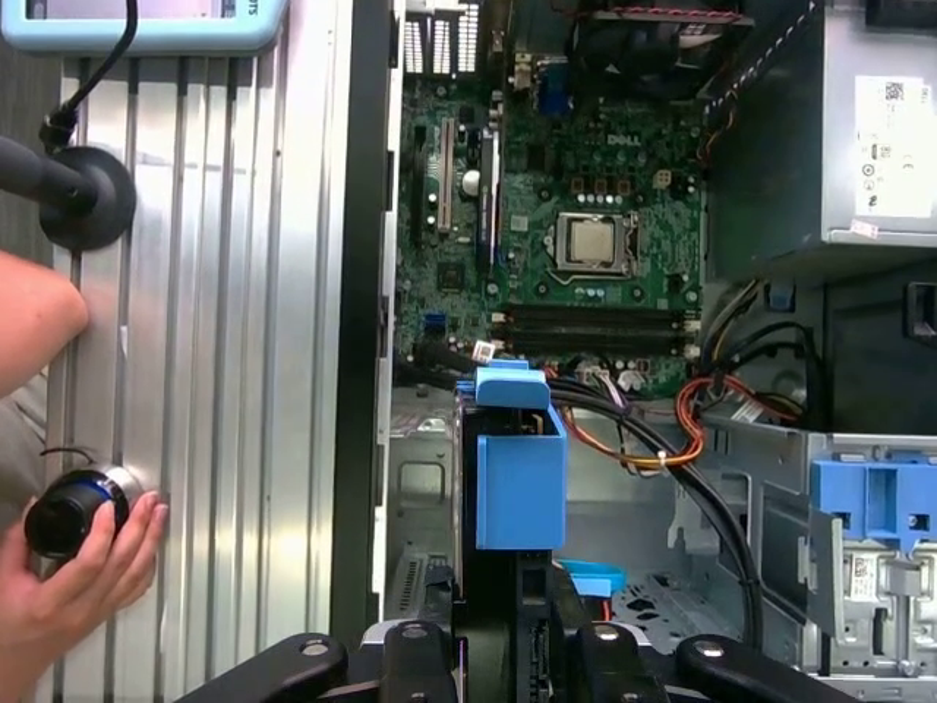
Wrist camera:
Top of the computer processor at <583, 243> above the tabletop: 2.0 cm
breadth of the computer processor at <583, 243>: 6.6 cm
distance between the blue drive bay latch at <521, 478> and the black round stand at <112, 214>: 46.4 cm
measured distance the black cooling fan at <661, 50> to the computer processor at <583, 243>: 14.2 cm
